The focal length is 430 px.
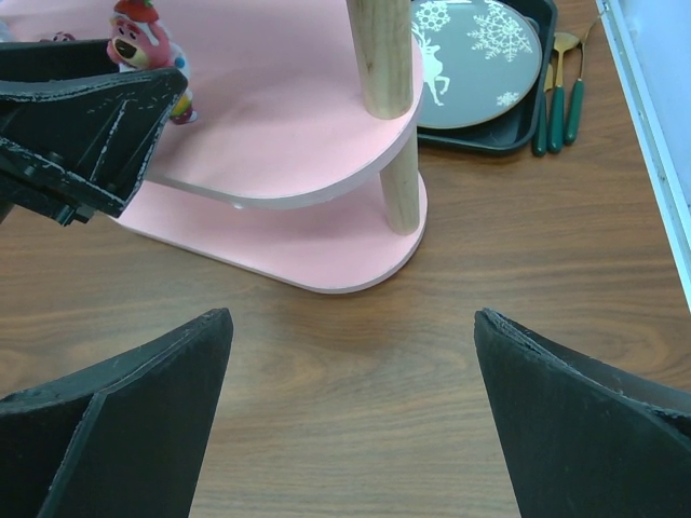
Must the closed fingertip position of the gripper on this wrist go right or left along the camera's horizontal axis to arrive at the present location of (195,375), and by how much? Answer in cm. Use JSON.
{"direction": "left", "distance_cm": 4.2}

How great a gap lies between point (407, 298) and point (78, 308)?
363mm

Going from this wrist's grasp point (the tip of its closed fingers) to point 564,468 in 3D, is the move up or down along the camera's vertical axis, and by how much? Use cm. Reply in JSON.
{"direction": "down", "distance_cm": 2.3}

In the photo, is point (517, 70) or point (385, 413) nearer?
point (385, 413)

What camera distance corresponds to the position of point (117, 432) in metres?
0.08

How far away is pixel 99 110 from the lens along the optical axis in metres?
0.20

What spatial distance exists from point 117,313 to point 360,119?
35.7 centimetres

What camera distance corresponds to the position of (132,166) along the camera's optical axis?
8.87 inches

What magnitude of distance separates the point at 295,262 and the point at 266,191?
0.562ft

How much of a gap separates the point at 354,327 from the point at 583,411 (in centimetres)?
33.7

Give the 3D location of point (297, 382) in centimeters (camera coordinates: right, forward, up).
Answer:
(-5.3, 39.9, -11.0)

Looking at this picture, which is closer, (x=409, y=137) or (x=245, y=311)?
(x=409, y=137)

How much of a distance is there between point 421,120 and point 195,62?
0.25 metres

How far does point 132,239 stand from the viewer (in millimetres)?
491

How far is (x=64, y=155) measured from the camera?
0.651 feet

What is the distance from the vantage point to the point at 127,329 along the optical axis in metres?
0.45

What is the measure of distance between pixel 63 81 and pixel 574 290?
40.9 cm

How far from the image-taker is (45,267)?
495 millimetres

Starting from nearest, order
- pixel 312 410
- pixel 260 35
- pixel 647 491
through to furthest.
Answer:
pixel 647 491
pixel 260 35
pixel 312 410

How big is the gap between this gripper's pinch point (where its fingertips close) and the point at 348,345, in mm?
263

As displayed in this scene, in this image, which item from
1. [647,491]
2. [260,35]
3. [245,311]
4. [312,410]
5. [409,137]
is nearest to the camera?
[647,491]

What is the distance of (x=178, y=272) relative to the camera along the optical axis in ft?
1.52

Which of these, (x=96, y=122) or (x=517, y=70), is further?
(x=517, y=70)

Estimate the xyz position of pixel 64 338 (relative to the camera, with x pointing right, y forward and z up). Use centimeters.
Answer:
(-31.5, 45.5, -7.9)

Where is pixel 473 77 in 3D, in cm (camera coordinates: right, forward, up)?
(13.9, 49.0, 21.9)

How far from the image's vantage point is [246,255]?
429 mm

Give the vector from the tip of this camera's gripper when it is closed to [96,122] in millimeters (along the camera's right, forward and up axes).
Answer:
(-123, 54, 87)
